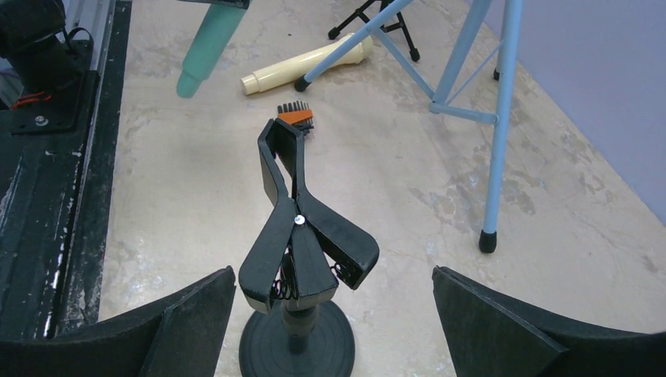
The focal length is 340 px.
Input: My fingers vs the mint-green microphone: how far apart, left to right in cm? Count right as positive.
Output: -14.5
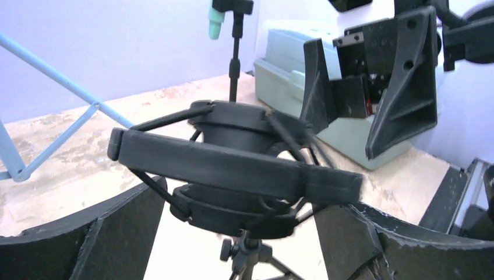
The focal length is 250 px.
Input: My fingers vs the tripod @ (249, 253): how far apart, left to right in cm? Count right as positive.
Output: 0.7
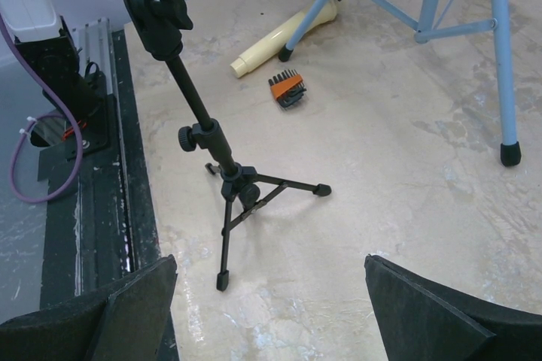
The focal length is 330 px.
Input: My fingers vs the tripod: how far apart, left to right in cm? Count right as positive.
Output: -6.0
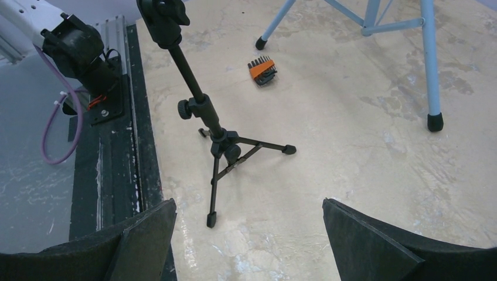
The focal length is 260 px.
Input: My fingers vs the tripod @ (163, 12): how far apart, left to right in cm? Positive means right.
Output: -6.0
